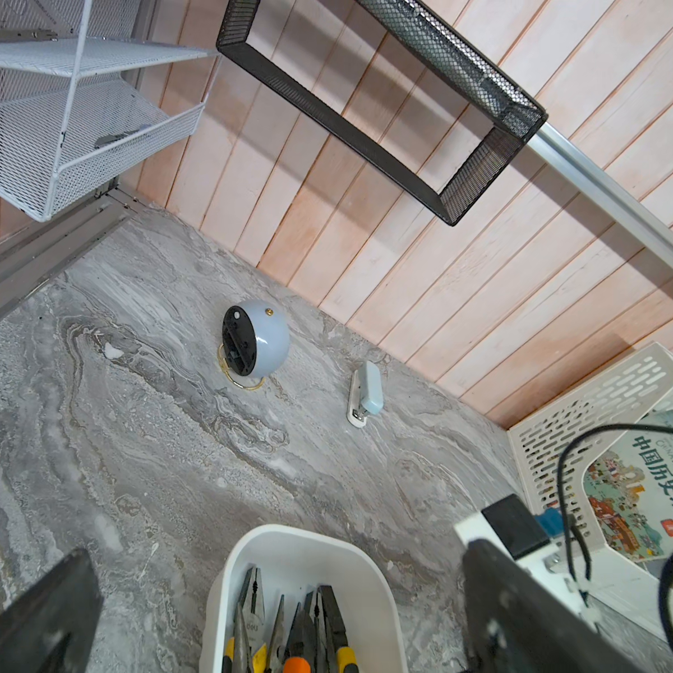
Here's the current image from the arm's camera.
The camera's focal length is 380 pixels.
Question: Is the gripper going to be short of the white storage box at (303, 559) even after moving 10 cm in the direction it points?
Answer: Yes

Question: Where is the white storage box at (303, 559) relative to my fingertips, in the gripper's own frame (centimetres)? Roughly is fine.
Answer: 2 cm to the right; 23 cm down; 16 cm forward

